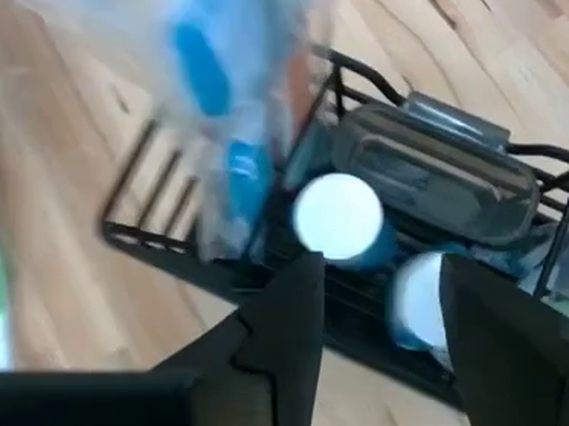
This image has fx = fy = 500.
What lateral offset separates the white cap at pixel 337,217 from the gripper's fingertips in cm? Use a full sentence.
Relative to the jaws, the side-to-side position of the white cap at pixel 337,217 is 1.0 centimetres left.

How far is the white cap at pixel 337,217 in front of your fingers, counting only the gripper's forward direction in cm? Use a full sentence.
The forward distance from the fingertips along the gripper's pointing direction to the white cap at pixel 337,217 is 2.1 centimetres.

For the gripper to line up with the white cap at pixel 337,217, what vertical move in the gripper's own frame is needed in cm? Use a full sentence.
For the arm to point straight at the white cap at pixel 337,217, its up/down shift in the gripper's own frame is 0.4 centimetres up.

